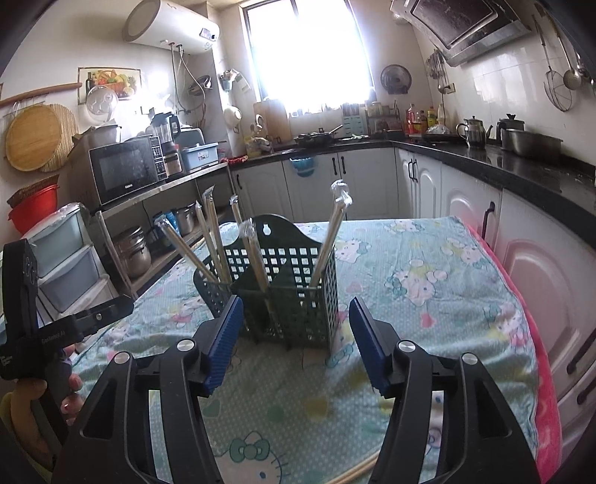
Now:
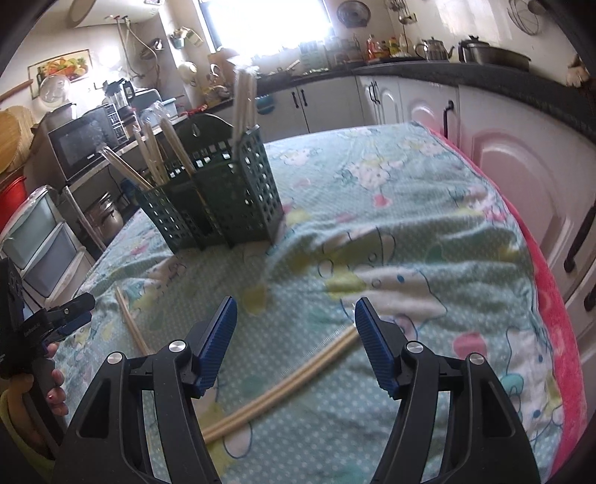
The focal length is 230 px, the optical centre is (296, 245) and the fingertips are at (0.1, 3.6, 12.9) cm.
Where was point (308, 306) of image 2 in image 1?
[363, 418]
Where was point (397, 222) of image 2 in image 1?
[441, 349]
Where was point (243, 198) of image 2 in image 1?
[315, 317]
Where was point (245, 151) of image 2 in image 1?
[324, 278]
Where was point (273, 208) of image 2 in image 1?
[334, 321]
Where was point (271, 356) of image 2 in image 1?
[331, 456]
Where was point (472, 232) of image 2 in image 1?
[498, 358]
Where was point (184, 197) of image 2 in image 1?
[251, 300]
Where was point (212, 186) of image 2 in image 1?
[284, 301]
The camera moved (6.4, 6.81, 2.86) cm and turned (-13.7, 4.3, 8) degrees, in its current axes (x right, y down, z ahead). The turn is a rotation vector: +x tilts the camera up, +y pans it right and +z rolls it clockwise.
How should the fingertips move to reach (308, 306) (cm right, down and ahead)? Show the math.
In image 1: (363, 418)
Lens distortion: too large to triangulate
Depth by eye ≈ 18.7 cm
Right of the camera = (x − centre x) × depth ÷ focal length = (308 − 296) × 18.7 ÷ 230 = 1.0 cm
Down from the camera = (y − centre y) × depth ÷ focal length = (306 − 245) × 18.7 ÷ 230 = 5.0 cm
From the fingertips = (right, down, depth) − fingertips = (1.0, 5.0, 18.7) − (0.1, 3.6, 12.9) = (0.9, 1.4, 5.8) cm
Would closing now pinch that exact spot? no
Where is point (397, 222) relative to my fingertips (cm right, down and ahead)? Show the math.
In image 1: (441, 349)
Lens distortion: too large to triangulate
Depth by eye ≈ 21.4 cm
Right of the camera ≈ 10.2 cm
Down from the camera ≈ -2.3 cm
From the fingertips = (right, down, depth) − fingertips = (10.2, -2.3, 21.4) − (0.1, 3.6, 12.9) = (10.1, -5.9, 8.5) cm
Would closing now pinch that exact spot? no
